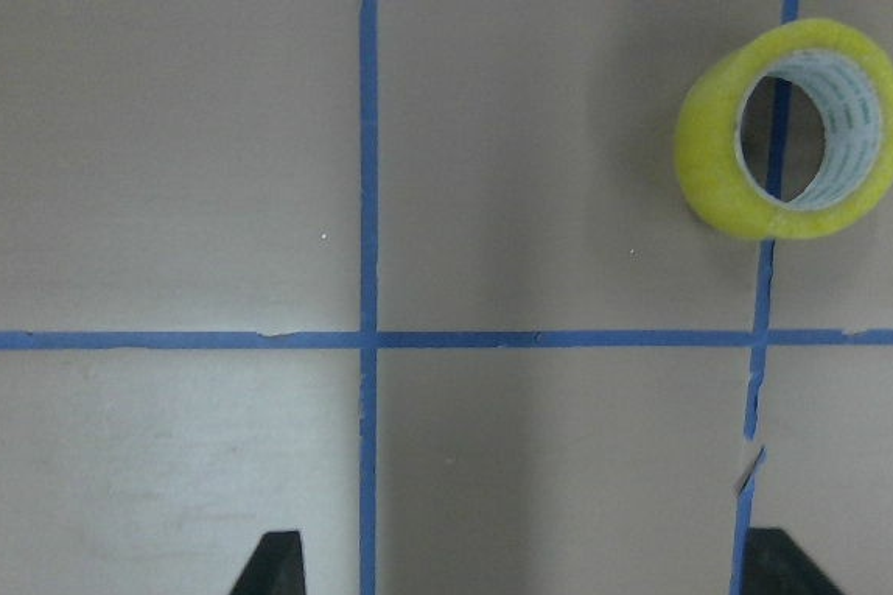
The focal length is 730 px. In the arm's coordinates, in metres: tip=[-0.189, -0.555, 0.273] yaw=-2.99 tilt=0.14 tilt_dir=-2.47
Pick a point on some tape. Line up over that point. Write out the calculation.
Tape: at (848, 77)
Spot straight below the gripper: (440, 375)
Gap right in the picture ≈ 0.220 m
Gap up in the picture ≈ 0.160 m
Picture right, in the arm's axes = (cos(yaw), sin(yaw)) = (cos(-2.99), sin(-2.99)) = (-0.989, -0.151)
Picture up, in the arm's axes = (-sin(yaw), cos(yaw)) = (0.151, -0.989)
Move = gap right × picture right + gap up × picture up = 0.220 × (-0.989, -0.151) + 0.160 × (0.151, -0.989) = (-0.193, -0.191) m
Goal = tip + move = (-0.189, -0.555) + (-0.193, -0.191) = (-0.382, -0.746) m
Length of the move = √((-0.193)² + (-0.191)²) = 0.272 m
Lined up before the move (within 0.02 m)? 0.272 ≥ 0.02, so no
